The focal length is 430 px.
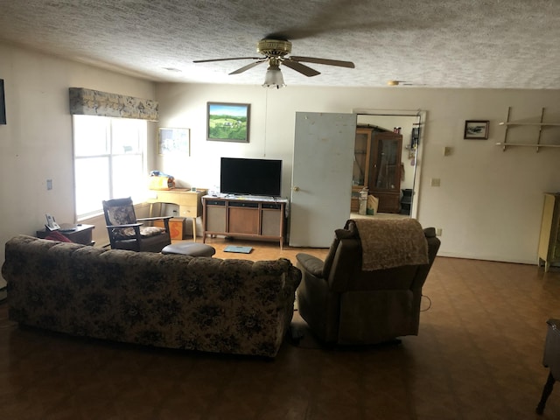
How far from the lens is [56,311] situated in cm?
320

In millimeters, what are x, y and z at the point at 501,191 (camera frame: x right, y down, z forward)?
(3175, -269, 6109)

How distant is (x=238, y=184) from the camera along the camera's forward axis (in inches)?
253

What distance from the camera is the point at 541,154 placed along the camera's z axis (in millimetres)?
5961

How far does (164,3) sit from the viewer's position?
254 cm

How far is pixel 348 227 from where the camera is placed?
316 cm

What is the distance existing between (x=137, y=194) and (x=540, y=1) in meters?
5.75

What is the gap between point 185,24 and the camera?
9.96ft

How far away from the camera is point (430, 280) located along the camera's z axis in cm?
519

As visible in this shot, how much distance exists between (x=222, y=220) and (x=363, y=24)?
402 cm

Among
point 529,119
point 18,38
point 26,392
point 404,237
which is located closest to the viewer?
point 26,392

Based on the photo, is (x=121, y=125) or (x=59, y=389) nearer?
(x=59, y=389)

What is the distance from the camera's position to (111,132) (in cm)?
589

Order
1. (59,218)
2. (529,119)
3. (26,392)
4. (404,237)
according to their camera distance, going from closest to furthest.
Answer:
(26,392), (404,237), (59,218), (529,119)

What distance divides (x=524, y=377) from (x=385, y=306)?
41.4 inches

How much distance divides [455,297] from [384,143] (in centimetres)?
515

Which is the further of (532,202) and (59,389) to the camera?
(532,202)

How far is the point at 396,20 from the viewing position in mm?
2717

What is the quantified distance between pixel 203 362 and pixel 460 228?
15.2 ft

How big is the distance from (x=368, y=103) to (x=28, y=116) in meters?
4.38

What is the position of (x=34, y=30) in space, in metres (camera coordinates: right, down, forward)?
(-1.93, -1.41, 3.35)

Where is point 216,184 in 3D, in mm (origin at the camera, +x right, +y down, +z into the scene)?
(-1016, -413, 6832)

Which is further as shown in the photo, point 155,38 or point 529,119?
point 529,119
